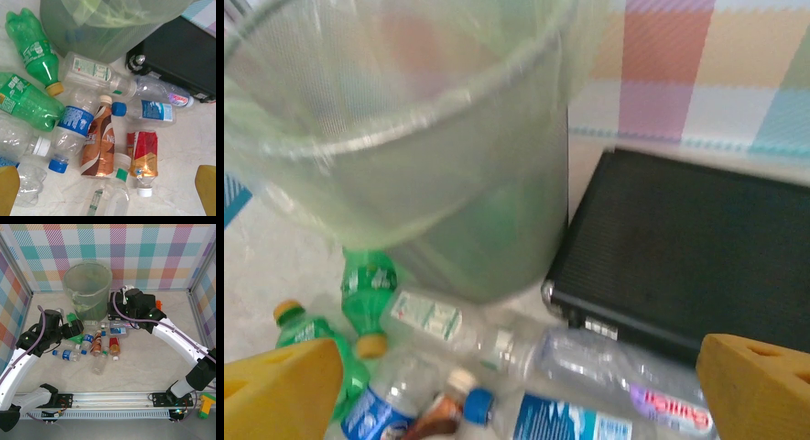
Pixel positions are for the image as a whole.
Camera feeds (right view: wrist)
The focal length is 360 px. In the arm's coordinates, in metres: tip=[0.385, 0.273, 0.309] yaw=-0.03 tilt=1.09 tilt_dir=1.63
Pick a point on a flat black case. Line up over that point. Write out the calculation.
Flat black case: pixel (683, 248)
Going straight down, the gripper lands at: (571, 438)
Error right in the picture ~ 0.121 m
Error up in the picture ~ 0.152 m
Picture right, in the arm's axes = (cos(yaw), sin(yaw)) = (cos(-0.03), sin(-0.03)) = (1.000, -0.030)
Picture up, in the arm's axes = (-sin(yaw), cos(yaw)) = (0.030, 1.000)
Move = error right * picture right + error up * picture up = 0.121 * (1.000, -0.030) + 0.152 * (0.030, 1.000) = (0.126, 0.148) m
Target = tip + move = (0.385, 0.273) + (0.126, 0.148) = (0.511, 0.421) m
Distance to move = sqrt(0.126**2 + 0.148**2) = 0.194 m
Lined up before moving (within 0.02 m)? 0.194 >= 0.02, so no
